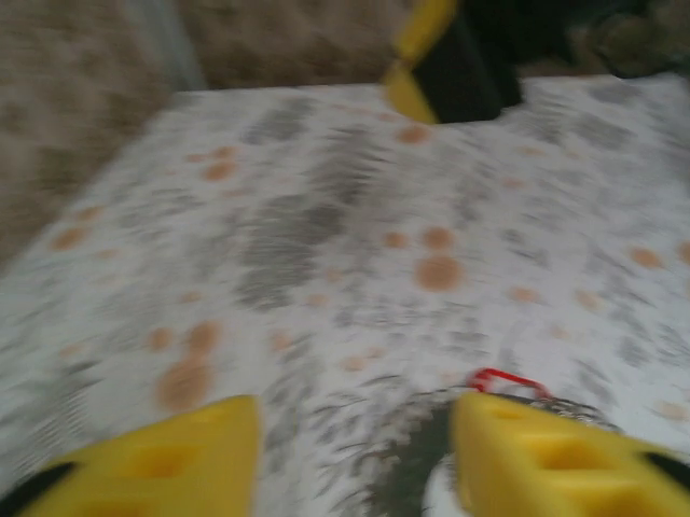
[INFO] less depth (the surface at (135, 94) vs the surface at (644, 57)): surface at (644, 57)
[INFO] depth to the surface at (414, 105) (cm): 22.8
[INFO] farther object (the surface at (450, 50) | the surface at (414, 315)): surface at (414, 315)
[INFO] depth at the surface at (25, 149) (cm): 49.4
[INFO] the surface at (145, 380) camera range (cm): 32.6
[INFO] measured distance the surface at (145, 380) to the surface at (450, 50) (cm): 31.2
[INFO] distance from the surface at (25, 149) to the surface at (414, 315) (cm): 49.8
